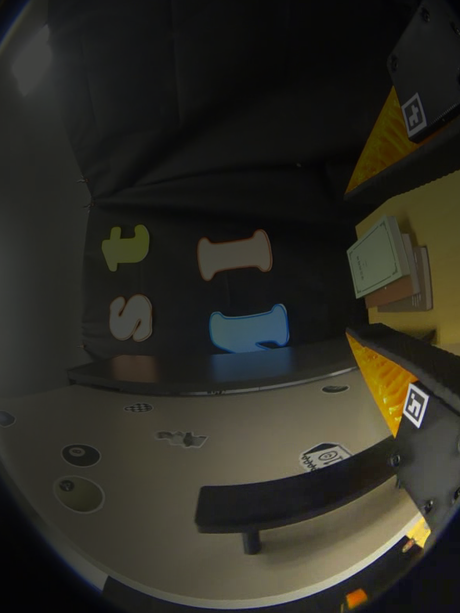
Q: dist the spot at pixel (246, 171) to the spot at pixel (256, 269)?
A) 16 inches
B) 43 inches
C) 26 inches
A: A
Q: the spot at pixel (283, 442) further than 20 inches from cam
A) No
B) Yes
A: A
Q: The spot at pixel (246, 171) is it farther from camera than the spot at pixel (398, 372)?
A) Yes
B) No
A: A
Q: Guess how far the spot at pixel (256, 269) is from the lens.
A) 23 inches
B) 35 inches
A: B
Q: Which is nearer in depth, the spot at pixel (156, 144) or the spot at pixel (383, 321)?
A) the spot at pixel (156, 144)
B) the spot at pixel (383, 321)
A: B
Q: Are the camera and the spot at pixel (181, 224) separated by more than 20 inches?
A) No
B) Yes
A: B
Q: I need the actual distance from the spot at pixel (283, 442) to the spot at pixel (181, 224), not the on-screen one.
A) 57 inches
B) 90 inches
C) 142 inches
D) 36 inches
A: D
